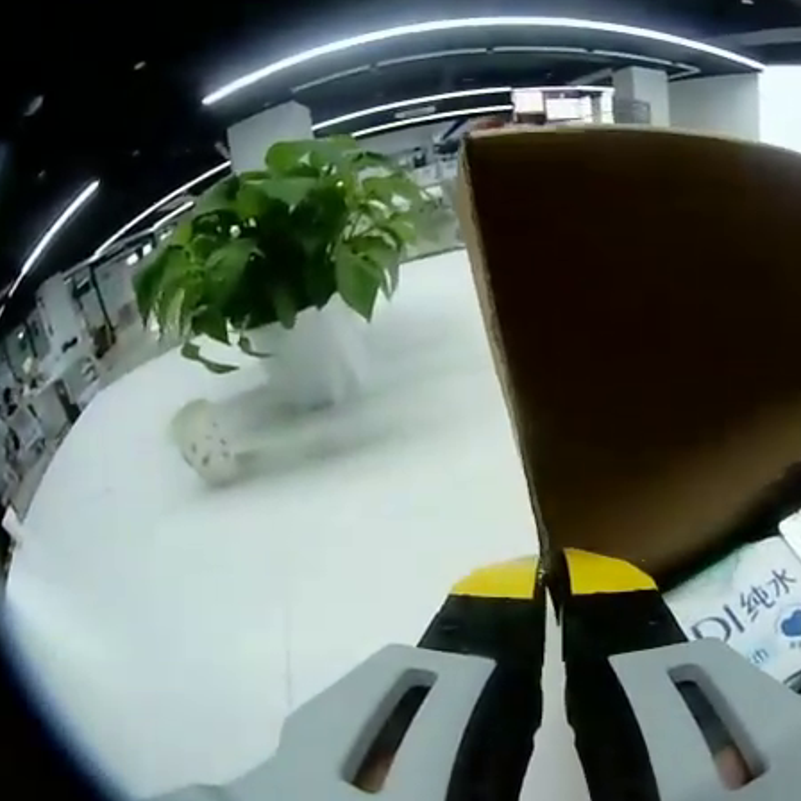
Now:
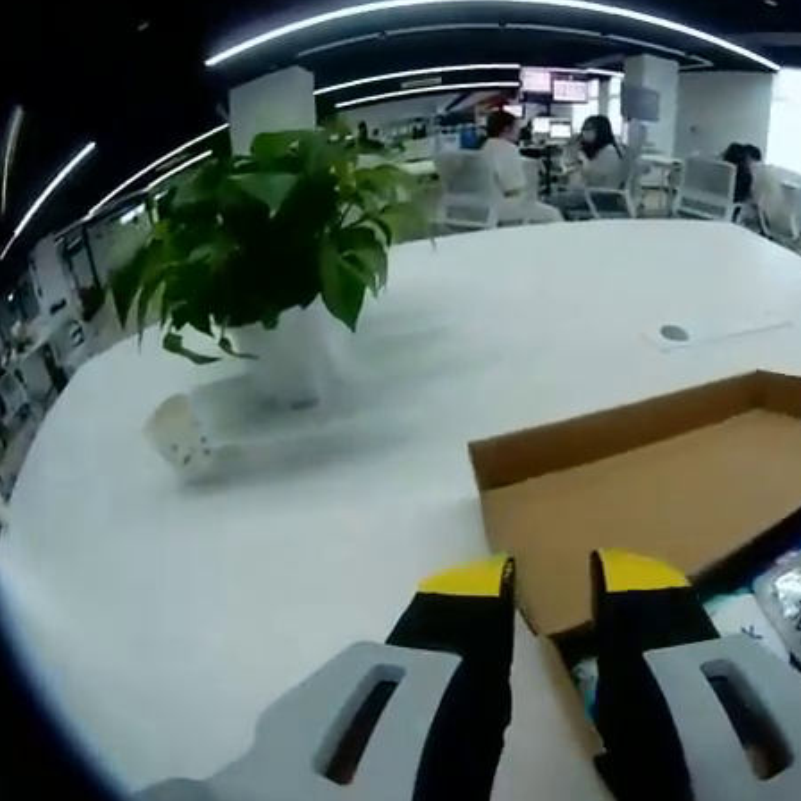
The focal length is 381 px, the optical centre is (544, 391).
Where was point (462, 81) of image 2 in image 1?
[456, 108]
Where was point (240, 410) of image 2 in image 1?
[258, 417]
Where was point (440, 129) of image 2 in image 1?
[439, 157]
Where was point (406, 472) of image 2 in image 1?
[425, 460]
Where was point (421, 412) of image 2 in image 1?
[437, 405]
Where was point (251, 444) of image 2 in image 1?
[270, 447]
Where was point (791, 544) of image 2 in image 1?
out of view
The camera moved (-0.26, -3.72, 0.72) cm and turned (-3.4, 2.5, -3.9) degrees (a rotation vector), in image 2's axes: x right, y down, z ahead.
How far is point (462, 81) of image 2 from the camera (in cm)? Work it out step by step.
Match in image 1: (456, 108)
Lens distortion: too large to triangulate
Depth by eye ~ 452.4 cm
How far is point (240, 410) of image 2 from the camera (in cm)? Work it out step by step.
Match in image 1: (258, 417)
Lens distortion: too large to triangulate
Depth by eye ~ 37.6 cm
